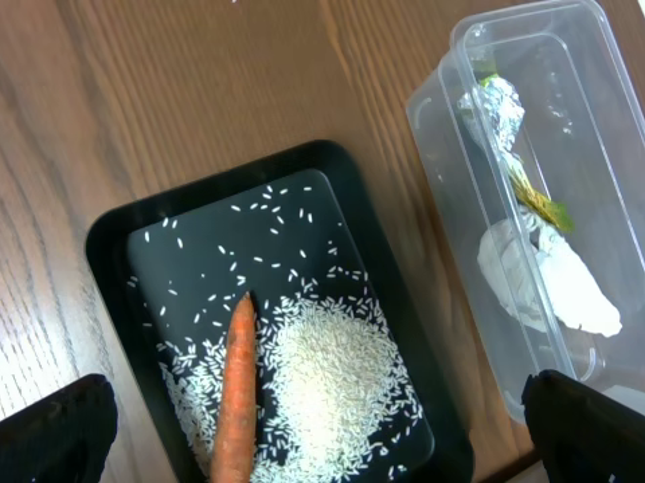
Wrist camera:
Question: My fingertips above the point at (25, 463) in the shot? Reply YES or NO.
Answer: YES.

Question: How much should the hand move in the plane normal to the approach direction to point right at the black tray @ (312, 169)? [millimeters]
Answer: In the tool frame, pointing the fingers straight at the black tray @ (312, 169) calls for a shift of 4 millimeters to the left and 26 millimeters down.

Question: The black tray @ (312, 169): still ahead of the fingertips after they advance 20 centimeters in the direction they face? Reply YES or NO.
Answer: YES

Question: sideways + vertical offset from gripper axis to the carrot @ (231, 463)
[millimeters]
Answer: To line the gripper up with the carrot @ (231, 463) in its own frame, it should move 55 millimeters to the left and 180 millimeters down.

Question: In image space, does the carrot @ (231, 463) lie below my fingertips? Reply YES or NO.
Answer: YES.

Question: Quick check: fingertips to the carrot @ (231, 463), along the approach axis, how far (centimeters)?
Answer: The forward distance from the fingertips along the gripper's pointing direction to the carrot @ (231, 463) is 12 centimeters.

